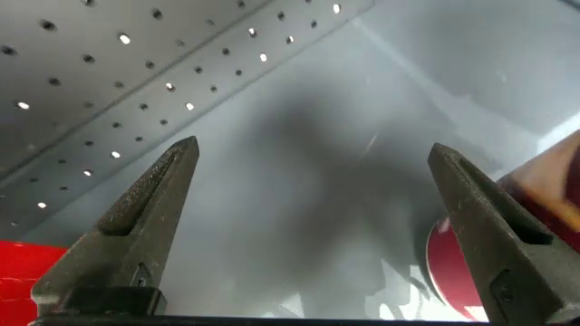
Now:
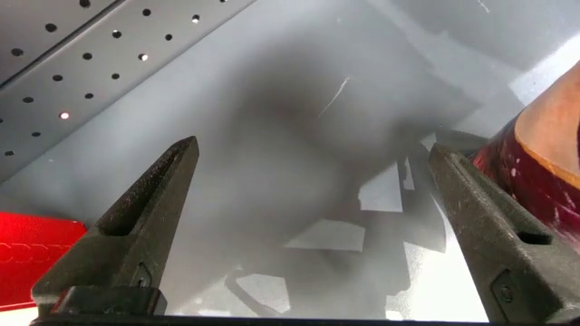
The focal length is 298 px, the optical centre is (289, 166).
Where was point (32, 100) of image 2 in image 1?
[91, 143]
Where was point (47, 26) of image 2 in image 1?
[116, 84]
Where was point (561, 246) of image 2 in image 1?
on the gripper
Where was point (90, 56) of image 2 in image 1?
[145, 106]
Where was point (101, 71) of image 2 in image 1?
[152, 118]
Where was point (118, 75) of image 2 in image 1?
[166, 121]
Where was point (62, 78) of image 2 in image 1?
[118, 125]
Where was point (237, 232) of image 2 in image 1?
[274, 274]
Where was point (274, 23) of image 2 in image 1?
[308, 80]
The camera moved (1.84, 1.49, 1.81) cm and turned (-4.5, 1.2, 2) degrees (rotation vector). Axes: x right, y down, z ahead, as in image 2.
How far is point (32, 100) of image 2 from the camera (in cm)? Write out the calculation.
Same point in image 1: (91, 143)
Lens distortion: small
Without the rotation = (91, 143) rotated by (4.5, -1.2, -2) degrees = (79, 126)
Shift in x = 79 - 32 = 47 px
Pixels from centre = 79 - 289 = -210 px
Depth = (focal length * move right - pixels from centre * move ahead) / shift = (298 * 1.84 - (-210) * 1.81) / 47 = (548.32 - (-380.1)) / 47 = 928.42 / 47 = 19.8 cm
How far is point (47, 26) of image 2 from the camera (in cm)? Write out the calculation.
Same point in image 1: (116, 84)
Lens distortion: small
Without the rotation = (116, 84) rotated by (4.5, -1.2, -2) degrees = (100, 63)
Shift in x = 100 - 47 = 53 px
Pixels from centre = 100 - 289 = -189 px
Depth = (focal length * move right - pixels from centre * move ahead) / shift = (298 * 1.84 - (-189) * 1.81) / 53 = (548.32 - (-342.09)) / 53 = 890.41 / 53 = 16.8 cm
